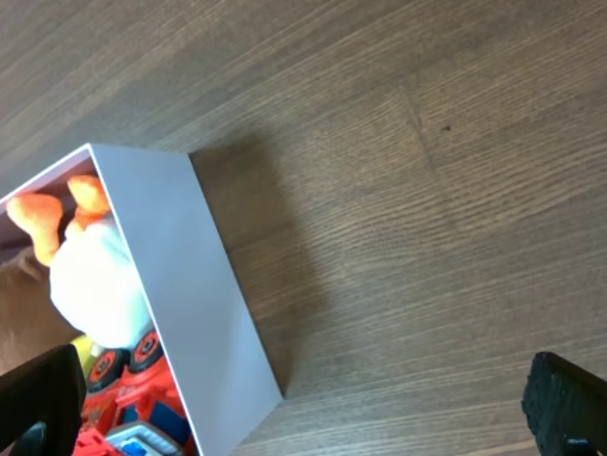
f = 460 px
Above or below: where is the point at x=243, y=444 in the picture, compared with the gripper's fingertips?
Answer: Below.
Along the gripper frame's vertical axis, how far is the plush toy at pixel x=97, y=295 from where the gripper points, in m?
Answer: 0.100 meters down.
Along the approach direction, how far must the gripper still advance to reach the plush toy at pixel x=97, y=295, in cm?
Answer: 16.1 centimeters.
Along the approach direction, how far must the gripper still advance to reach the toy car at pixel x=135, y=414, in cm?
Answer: 11.6 centimeters.
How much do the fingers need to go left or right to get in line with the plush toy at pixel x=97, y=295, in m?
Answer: 0.136 meters left.
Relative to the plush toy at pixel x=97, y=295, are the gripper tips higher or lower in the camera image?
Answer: Lower.
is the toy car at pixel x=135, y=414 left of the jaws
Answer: Yes.
